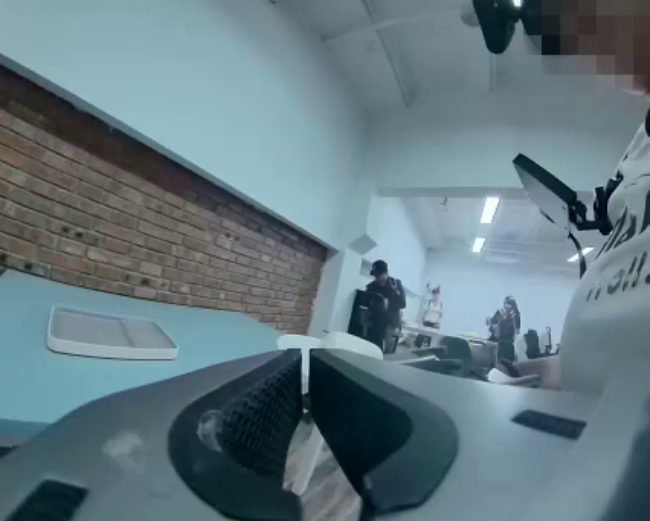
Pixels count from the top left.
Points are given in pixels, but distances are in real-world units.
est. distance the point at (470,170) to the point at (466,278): 4.06 meters
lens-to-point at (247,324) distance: 1.16 meters
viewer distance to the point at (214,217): 1.20 meters
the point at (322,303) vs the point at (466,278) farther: the point at (466,278)
